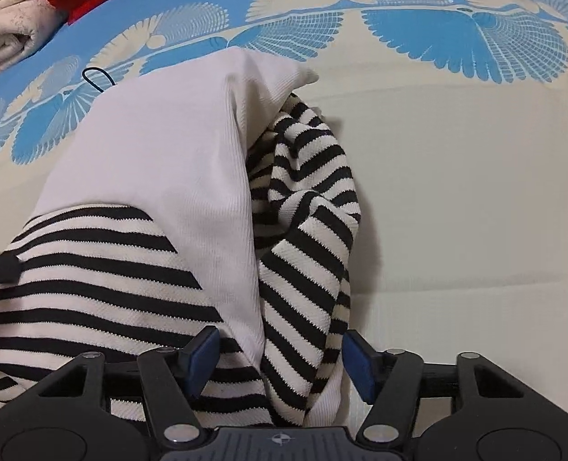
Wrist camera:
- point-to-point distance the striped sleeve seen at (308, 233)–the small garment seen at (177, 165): 7cm
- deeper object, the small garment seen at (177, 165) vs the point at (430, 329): The point at (430, 329)
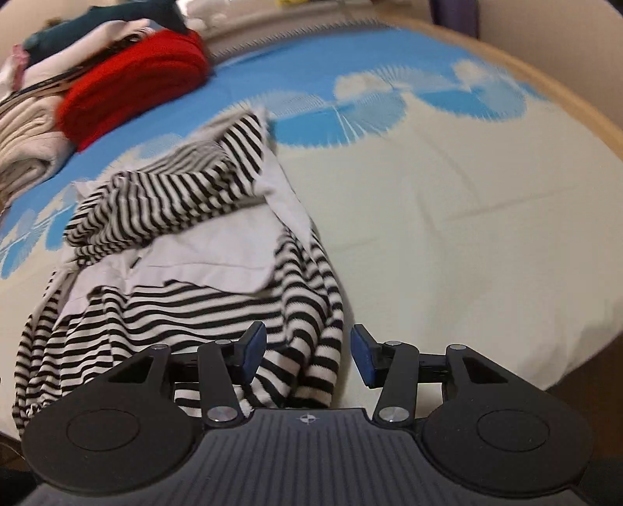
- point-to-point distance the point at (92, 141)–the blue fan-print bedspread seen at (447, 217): 113cm
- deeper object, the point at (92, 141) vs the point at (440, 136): The point at (92, 141)
